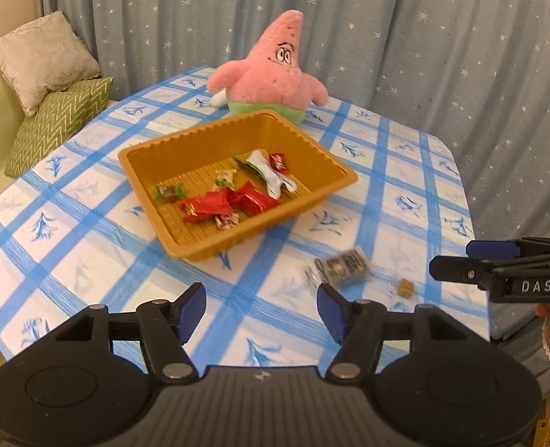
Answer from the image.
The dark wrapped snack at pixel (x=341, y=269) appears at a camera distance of 32.8 cm.
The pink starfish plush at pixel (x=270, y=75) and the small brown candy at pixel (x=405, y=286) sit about 40.7 cm from each other.
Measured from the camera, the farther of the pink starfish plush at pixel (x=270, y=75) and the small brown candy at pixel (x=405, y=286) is the pink starfish plush.
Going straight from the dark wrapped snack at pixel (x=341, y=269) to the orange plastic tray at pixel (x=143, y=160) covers 30.7 cm.
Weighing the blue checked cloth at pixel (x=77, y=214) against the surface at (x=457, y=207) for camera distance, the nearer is the blue checked cloth at pixel (x=77, y=214).
